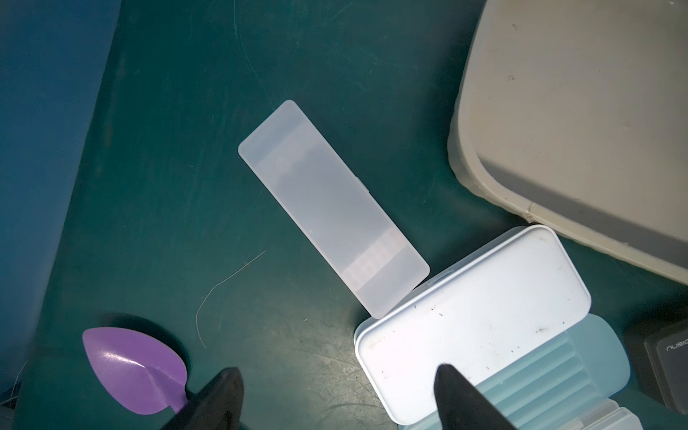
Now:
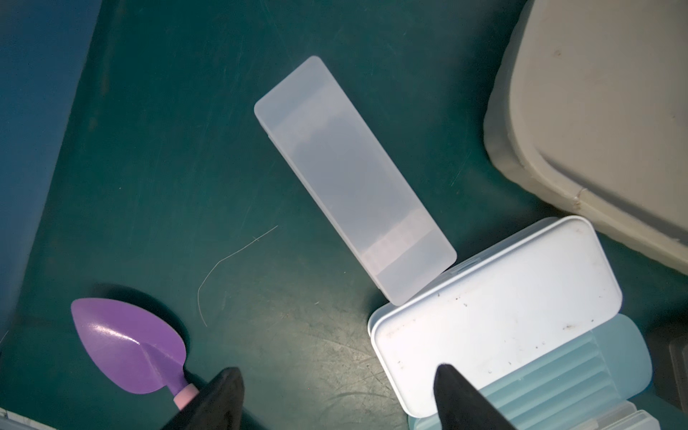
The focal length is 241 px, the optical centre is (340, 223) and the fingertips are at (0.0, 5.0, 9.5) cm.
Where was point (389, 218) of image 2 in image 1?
[365, 238]
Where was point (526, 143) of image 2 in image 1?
[476, 165]
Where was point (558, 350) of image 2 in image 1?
[535, 353]
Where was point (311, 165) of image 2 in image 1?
[292, 194]
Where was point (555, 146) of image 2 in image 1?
[516, 161]
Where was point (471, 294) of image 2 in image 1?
[446, 303]
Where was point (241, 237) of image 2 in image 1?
[233, 263]
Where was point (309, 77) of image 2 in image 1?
[285, 118]
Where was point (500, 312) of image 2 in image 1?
[474, 319]
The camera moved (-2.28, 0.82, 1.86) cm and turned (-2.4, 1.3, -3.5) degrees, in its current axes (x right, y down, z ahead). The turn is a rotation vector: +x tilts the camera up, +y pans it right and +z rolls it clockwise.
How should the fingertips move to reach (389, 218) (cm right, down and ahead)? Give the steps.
Same point in image 1: (365, 238)
Lens distortion: small
Corrected for the turn = (365, 238) rotated by (2.4, -1.3, 3.5) degrees = (359, 229)
Shift in x = 359 − 389 = -30 px
Pixels from centre = 359 − 340 = 19 px
Depth = (focal length × move right − pixels from centre × move ahead) ÷ shift = (241 × (-2.28) − 19 × 1.86) ÷ (-30) = (-549.48 − 35.34) ÷ (-30) = -584.82 ÷ (-30) = 19.5 cm
Right of the camera = (x − centre x) × depth ÷ focal length = (389 − 340) × 19.5 ÷ 241 = 4.0 cm
Down from the camera = (y − centre y) × depth ÷ focal length = (218 − 223) × 19.5 ÷ 241 = -0.4 cm
Offset = (right, down, depth) − fingertips = (4.0, -0.4, 19.5) − (0.0, 5.0, 9.5) = (4.0, -5.4, 10.0) cm
Would closing now pinch that exact spot? no
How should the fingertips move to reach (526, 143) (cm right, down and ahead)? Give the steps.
Same point in image 1: (476, 165)
Lens distortion: small
Corrected for the turn = (476, 165) rotated by (2.4, -1.3, 3.5) degrees = (474, 163)
Shift in x = 474 − 526 = -52 px
Pixels from centre = 474 − 340 = 134 px
Depth = (focal length × move right − pixels from centre × move ahead) ÷ shift = (241 × (-2.28) − 134 × 1.86) ÷ (-52) = (-549.48 − 249.24) ÷ (-52) = -798.72 ÷ (-52) = 15.4 cm
Right of the camera ≈ 11.9 cm
Down from the camera ≈ -4.8 cm
Offset = (right, down, depth) − fingertips = (11.9, -4.8, 15.4) − (0.0, 5.0, 9.5) = (11.9, -9.8, 5.9) cm
Would closing now pinch that exact spot? no
